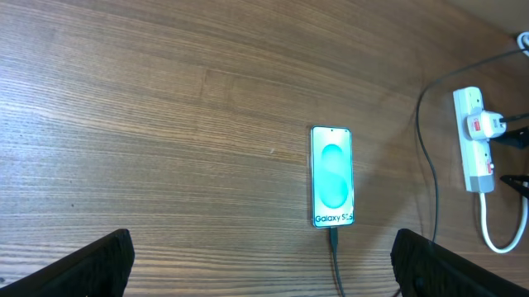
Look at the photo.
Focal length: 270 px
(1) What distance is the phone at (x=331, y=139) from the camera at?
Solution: It's roughly 15.7 in from the lens.
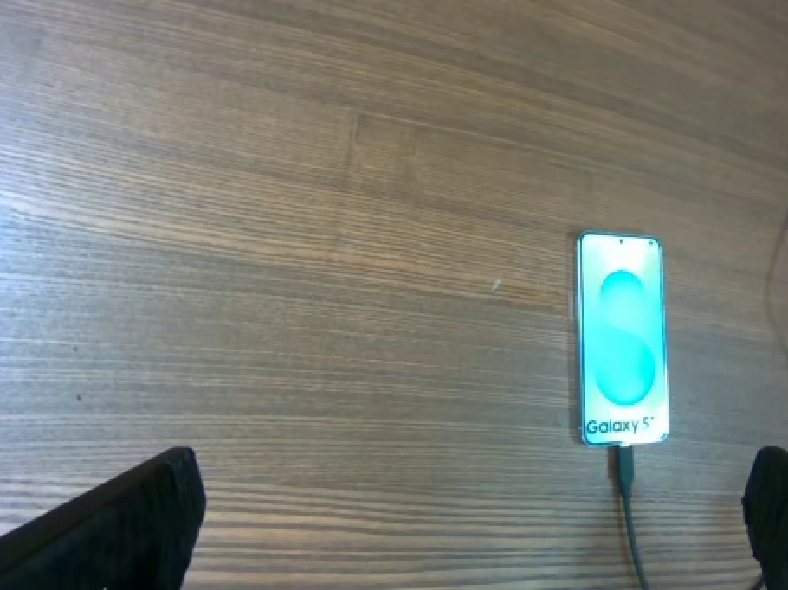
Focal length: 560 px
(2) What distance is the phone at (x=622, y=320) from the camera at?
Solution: It's roughly 15.5 in from the lens.
